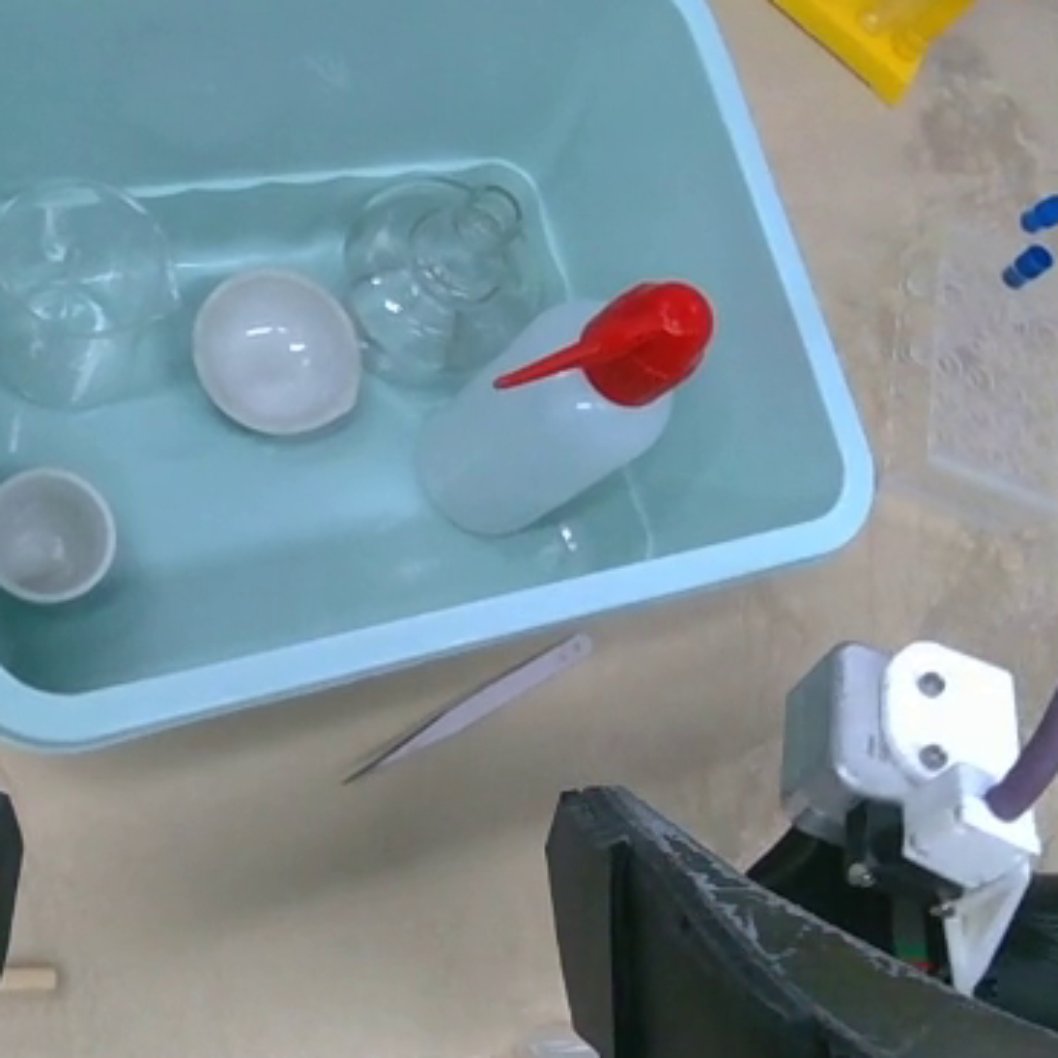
Does the squeeze bottle appear to the left or to the right of the smaller bowl at (273, 331) in the frame? Answer: Right.
Looking at the gripper camera image, is the squeeze bottle narrower than 10 centimetres? Answer: Yes.
